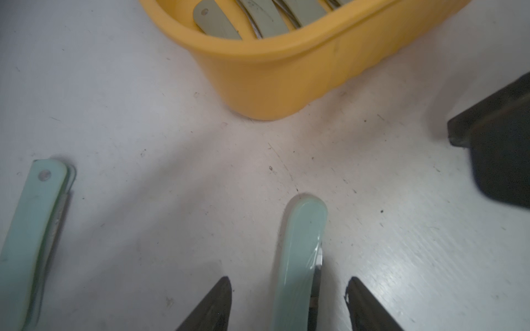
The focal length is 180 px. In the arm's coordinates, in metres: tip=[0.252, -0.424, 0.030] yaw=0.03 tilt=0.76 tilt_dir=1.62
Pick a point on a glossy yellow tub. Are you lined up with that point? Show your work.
Glossy yellow tub: at (269, 75)
Where the gripper would land, going straight down: (282, 277)
Error right in the image ≈ -0.003 m
Error up in the image ≈ 0.085 m
Image right, in the arm's axes = (cos(yaw), sin(yaw)) = (cos(0.03), sin(0.03)) = (1.000, 0.030)
Image up, in the arm's axes = (-sin(yaw), cos(yaw)) = (-0.030, 1.000)
Move = error right × image right + error up × image up = -0.003 × (1.000, 0.030) + 0.085 × (-0.030, 1.000) = (-0.006, 0.085) m
Target = tip + move = (0.252, -0.424) + (-0.006, 0.085) = (0.246, -0.339) m
Length of the move = √((-0.006)² + 0.085²) = 0.085 m
Lined up (within 0.02 m)? 0.085 ≥ 0.02, so no
